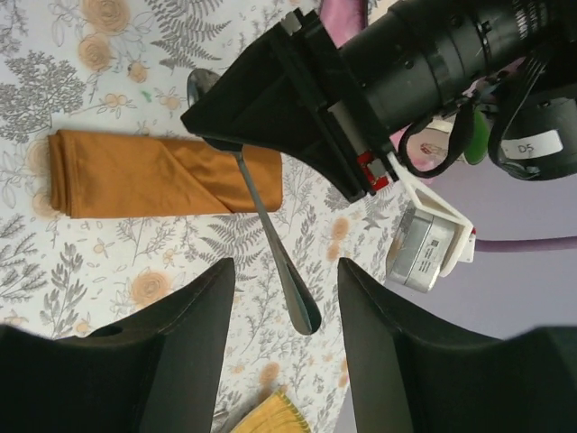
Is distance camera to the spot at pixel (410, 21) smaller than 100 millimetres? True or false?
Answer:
false
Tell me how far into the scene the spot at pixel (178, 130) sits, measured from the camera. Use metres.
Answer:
0.392 metres
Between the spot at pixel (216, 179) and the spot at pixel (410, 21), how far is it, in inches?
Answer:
11.4 inches
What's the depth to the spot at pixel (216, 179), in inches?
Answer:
16.3 inches
